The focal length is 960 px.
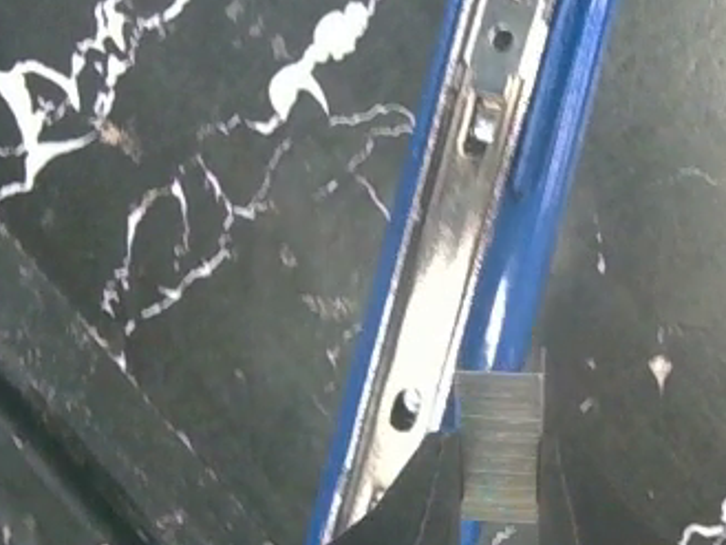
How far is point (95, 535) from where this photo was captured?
0.809 feet

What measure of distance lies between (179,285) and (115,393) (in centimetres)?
3.9

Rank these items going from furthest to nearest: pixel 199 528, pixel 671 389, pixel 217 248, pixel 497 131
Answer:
pixel 199 528 > pixel 217 248 > pixel 671 389 > pixel 497 131

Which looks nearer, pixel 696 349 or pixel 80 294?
pixel 696 349

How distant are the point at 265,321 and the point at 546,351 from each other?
2.49 inches

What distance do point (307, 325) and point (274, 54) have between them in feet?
0.19

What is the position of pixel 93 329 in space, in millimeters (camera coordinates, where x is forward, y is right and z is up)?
(233, -61, -13)

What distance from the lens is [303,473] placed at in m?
0.22

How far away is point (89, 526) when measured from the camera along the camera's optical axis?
0.25 m

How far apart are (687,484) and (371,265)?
8.3 centimetres

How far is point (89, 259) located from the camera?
0.757ft

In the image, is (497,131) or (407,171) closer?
(497,131)

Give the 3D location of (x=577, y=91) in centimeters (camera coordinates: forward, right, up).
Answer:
(18.2, 4.2, 3.5)

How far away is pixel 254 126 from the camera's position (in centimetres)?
21.4

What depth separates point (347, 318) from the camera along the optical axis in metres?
0.21

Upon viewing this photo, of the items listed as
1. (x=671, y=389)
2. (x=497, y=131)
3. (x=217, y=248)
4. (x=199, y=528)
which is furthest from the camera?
(x=199, y=528)

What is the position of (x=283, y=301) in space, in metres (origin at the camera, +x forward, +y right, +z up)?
(0.218, -0.017, -0.007)

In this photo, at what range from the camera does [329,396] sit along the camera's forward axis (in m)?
0.22

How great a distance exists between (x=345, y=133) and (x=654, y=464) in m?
0.10

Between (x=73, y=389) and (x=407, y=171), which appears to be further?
(x=73, y=389)

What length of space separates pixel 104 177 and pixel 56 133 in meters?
0.01

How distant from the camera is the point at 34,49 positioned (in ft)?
0.74

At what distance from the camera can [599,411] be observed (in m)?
0.20
